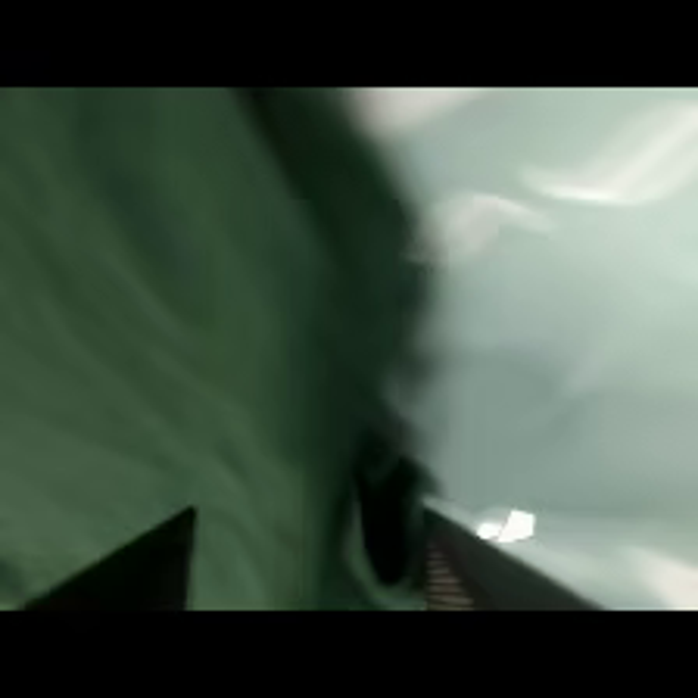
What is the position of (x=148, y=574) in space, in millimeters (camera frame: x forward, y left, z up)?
(149, 32, -39)

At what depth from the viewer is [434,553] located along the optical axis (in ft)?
0.580

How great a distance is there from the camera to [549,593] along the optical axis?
0.138m

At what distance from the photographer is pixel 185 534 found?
178mm

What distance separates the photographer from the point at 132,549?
0.520 ft

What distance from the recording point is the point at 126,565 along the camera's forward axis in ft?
0.492

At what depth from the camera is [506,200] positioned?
0.114 meters

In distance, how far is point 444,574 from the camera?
0.173 meters

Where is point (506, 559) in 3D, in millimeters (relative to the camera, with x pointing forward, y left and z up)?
(153, -44, -37)

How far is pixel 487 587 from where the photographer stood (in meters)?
0.148

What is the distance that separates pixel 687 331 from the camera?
108 millimetres
